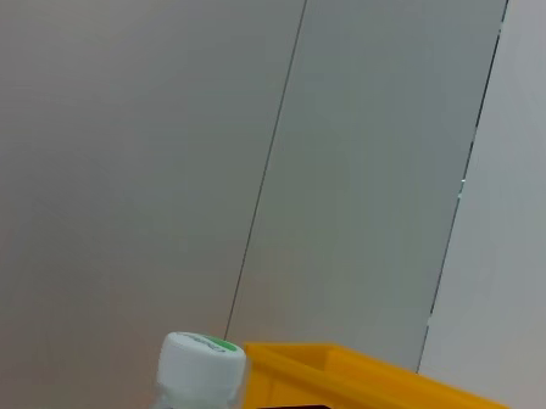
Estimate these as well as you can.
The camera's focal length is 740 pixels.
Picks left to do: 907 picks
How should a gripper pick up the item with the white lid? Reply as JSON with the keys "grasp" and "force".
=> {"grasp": "from the sides, just around the lid", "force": "gentle"}
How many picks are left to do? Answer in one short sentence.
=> There are 907 picks left to do.
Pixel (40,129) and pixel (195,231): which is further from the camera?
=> Pixel (195,231).
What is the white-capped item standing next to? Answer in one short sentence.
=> It is next to a yellow-orange plastic bin.
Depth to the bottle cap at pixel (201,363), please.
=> 261 mm.
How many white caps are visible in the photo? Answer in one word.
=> One
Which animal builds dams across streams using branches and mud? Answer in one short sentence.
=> Beavers build dams from branches and mud.
